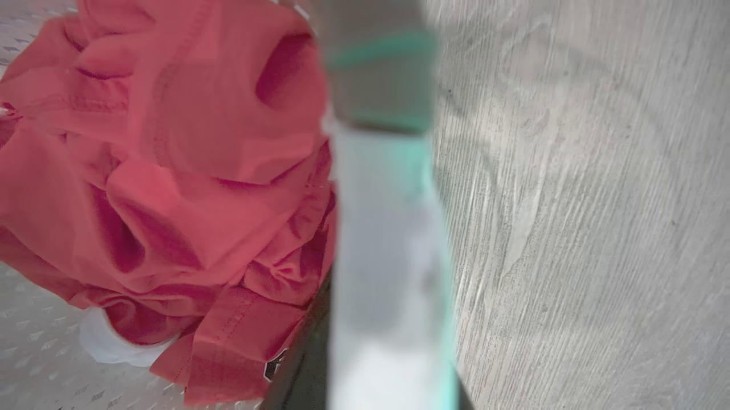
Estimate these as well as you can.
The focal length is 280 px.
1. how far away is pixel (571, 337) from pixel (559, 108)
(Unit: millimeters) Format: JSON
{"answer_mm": 170}
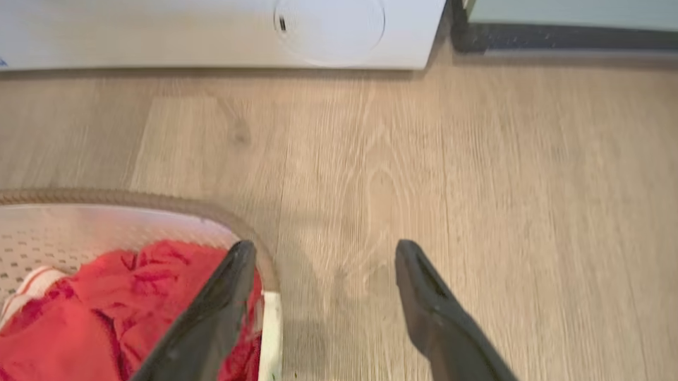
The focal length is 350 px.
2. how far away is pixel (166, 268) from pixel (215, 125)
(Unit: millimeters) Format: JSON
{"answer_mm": 208}
